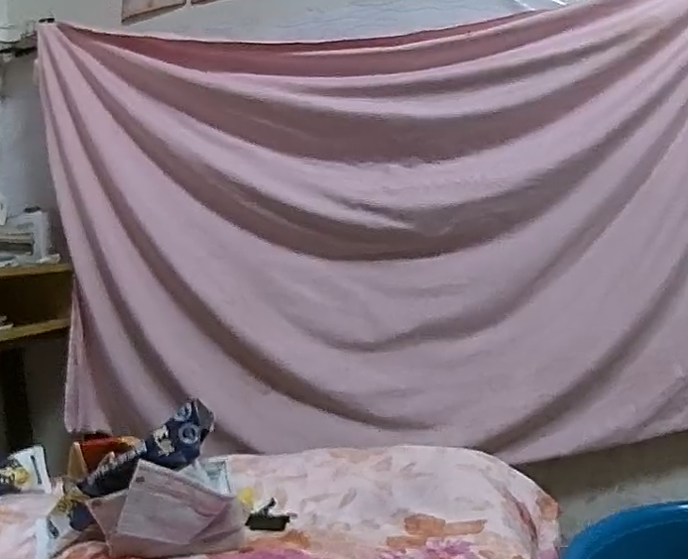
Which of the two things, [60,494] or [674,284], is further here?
[674,284]

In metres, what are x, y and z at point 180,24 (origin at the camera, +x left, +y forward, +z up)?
(0.412, 1.418, 0.661)

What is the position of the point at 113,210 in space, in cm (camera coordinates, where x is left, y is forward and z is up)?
(53.2, 134.8, 17.7)

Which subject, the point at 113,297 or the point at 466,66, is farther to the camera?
the point at 113,297

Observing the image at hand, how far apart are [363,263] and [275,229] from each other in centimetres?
20.4

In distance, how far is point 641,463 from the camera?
47.55 inches

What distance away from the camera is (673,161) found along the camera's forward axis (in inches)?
45.06

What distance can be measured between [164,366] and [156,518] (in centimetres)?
103.6

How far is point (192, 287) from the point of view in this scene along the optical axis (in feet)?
4.237

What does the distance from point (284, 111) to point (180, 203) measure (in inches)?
11.98

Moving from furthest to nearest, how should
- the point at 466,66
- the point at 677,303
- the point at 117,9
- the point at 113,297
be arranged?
the point at 117,9 > the point at 113,297 > the point at 466,66 > the point at 677,303

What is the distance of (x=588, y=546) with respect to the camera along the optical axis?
1.342ft

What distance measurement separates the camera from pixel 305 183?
4.260ft

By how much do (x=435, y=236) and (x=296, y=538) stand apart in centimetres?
94.8

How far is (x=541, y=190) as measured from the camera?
1.205m

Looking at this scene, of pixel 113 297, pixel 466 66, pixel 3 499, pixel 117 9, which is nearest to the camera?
pixel 3 499

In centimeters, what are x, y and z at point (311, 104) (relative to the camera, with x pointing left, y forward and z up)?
(7.2, 128.1, 38.0)

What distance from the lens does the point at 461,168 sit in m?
1.242

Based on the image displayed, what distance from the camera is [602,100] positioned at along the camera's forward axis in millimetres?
1179

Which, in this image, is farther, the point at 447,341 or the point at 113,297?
the point at 113,297

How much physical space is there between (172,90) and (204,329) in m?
0.566

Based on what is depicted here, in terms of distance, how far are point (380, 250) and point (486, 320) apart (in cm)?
26.3

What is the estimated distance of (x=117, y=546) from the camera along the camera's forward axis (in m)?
0.304
